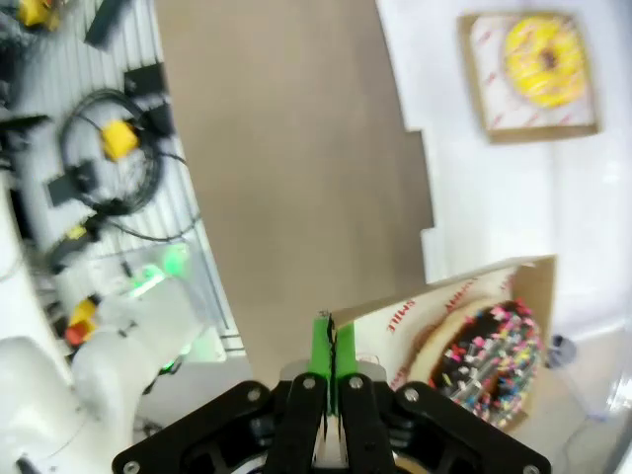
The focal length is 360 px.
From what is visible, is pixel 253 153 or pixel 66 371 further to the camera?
pixel 66 371

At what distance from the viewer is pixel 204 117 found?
1.186 feet

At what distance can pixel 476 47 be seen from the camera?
0.950 ft

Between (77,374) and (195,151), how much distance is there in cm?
32.9

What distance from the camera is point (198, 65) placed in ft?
1.12

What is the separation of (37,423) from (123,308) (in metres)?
0.26

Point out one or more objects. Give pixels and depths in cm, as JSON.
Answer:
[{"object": "sprinkled donut", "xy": [489, 359], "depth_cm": 16.1}]

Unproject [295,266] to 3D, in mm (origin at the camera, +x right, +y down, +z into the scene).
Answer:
(-24, 23, 405)

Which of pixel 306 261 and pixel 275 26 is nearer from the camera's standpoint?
pixel 275 26

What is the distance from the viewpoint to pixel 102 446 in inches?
12.41

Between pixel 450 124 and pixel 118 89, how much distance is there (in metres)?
0.52

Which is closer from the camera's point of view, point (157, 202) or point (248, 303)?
point (248, 303)

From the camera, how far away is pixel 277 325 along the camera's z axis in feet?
1.42

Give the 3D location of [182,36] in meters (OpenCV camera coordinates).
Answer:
(-0.152, -0.235, 0.333)

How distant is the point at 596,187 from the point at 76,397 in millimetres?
654

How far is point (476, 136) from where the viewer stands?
0.33m

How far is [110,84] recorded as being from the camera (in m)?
0.50

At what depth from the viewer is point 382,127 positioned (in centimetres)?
34.2
